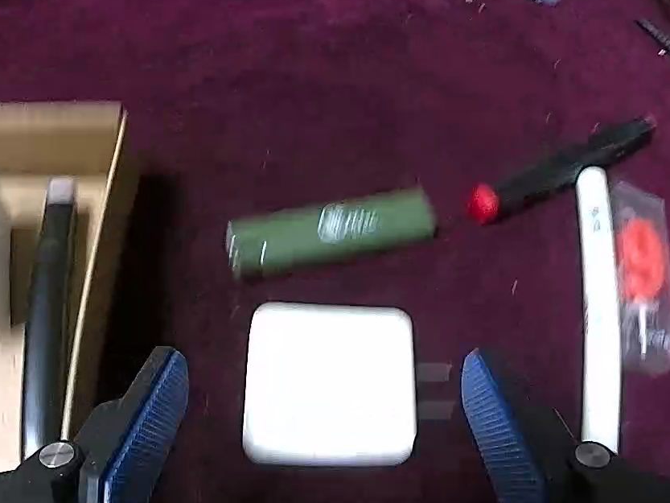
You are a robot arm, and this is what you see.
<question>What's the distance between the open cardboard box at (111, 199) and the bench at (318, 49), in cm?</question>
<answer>Approx. 15.2 cm.</answer>
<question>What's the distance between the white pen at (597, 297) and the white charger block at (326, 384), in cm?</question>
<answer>Approx. 11.6 cm.</answer>
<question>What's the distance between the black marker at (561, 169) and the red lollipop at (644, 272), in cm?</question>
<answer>Approx. 6.2 cm.</answer>
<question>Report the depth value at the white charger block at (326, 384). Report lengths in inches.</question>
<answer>Approx. 5.5 in.</answer>
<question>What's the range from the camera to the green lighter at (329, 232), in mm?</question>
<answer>Approx. 182 mm.</answer>
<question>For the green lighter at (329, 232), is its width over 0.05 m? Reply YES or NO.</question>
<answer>NO.</answer>
